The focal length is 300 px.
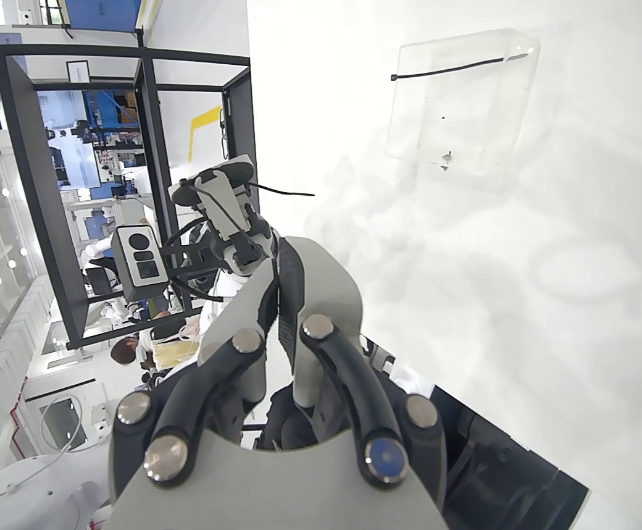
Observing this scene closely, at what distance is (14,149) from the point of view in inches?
23.19

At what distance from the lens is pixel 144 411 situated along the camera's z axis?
0.216 feet

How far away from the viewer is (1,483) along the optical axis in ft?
1.055

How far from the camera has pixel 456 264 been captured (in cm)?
30.6

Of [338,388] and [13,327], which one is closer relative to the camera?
[338,388]

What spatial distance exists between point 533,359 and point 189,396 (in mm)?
294

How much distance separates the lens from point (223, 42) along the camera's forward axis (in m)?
1.730

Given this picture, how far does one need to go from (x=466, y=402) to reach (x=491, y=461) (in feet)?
1.290

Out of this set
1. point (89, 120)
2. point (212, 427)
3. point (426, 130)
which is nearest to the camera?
point (212, 427)

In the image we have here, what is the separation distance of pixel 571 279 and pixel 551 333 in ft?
0.159

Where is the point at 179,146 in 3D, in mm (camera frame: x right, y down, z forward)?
(-1660, -1349, 3178)

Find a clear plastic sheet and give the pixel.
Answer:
(457, 118)

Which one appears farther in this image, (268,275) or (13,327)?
(13,327)

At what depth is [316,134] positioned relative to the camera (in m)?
0.427

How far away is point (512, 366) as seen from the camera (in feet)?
0.939

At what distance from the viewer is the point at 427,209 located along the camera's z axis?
316 mm

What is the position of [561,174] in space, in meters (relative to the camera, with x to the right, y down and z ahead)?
(0.172, -0.064, 0.217)

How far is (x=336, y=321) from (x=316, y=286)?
12 millimetres
